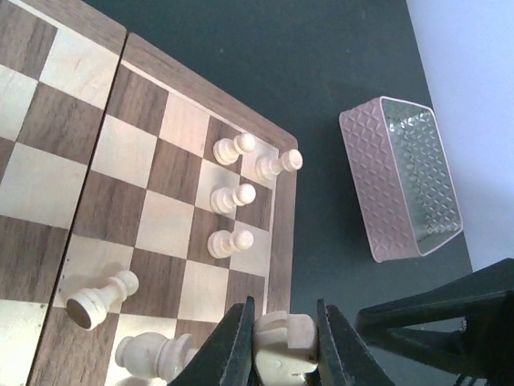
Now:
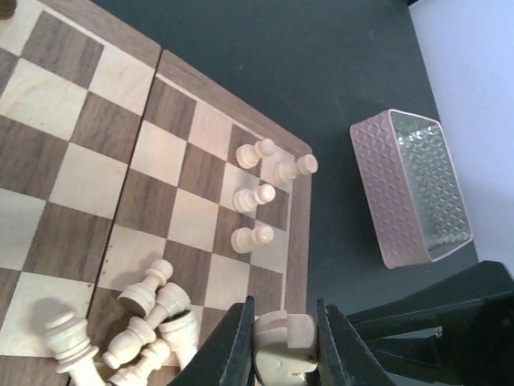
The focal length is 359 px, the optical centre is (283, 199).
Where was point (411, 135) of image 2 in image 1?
[402, 122]
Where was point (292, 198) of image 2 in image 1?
[276, 195]
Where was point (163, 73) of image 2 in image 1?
[129, 60]
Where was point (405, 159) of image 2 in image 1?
[395, 147]
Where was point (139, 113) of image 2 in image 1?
[101, 107]
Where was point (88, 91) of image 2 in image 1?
[39, 82]
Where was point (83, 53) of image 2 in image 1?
[31, 37]
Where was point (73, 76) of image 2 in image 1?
[19, 64]
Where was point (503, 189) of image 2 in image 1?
[494, 177]
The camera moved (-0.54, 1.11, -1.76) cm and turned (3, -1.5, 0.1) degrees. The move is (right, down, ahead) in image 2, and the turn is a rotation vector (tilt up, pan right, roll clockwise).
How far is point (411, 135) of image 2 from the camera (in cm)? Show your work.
In image 1: (402, 122)
Lens distortion: small
Corrected for the turn = (402, 122) rotated by (-3, 1.5, -0.1) degrees = (411, 141)
Parallax in y = 141 - 135 = 6 px, too small to triangulate
Estimated depth ≈ 52.4 cm
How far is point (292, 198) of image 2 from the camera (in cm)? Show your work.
In image 1: (276, 195)
Lens distortion: small
Corrected for the turn = (276, 195) rotated by (-3, 1.5, -0.1) degrees = (285, 214)
Parallax in y = 214 - 198 = 16 px
Pixels from centre = 214 - 199 = 15 px
Depth = (focal length * move down - pixels from centre * move ahead) / parallax = (359 * 1.11 - 15 * (-1.76)) / 16 = (398.49 - (-26.4)) / 16 = 424.89 / 16 = 26.6 cm
